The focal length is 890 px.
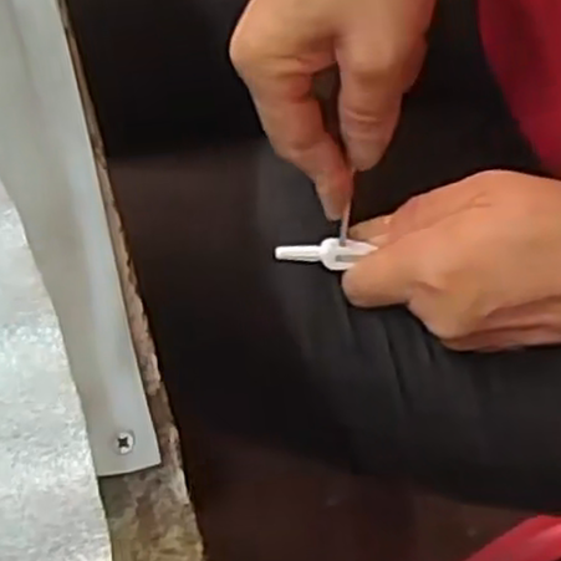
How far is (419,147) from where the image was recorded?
448 mm

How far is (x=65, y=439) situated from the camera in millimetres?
246

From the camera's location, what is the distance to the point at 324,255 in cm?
37.3

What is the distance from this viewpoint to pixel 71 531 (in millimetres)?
241

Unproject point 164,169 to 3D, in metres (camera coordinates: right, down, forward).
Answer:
(-0.052, -0.050, 0.390)

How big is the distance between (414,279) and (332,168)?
0.174 ft

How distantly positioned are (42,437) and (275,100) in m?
0.149

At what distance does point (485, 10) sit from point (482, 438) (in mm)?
185

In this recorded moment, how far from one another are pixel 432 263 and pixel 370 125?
5.8 cm

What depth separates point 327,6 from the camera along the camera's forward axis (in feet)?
0.954

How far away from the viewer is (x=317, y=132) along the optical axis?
0.336 m

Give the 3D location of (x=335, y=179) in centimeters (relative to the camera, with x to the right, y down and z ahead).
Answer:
(2.1, -4.0, 35.0)

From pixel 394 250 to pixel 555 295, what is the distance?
0.062m

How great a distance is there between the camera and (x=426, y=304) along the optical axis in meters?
0.352

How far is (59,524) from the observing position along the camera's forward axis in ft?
0.797

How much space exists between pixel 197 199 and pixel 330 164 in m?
0.066

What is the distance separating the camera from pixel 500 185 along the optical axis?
355 millimetres

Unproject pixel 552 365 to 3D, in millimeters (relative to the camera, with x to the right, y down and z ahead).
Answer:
(111, 34, 375)
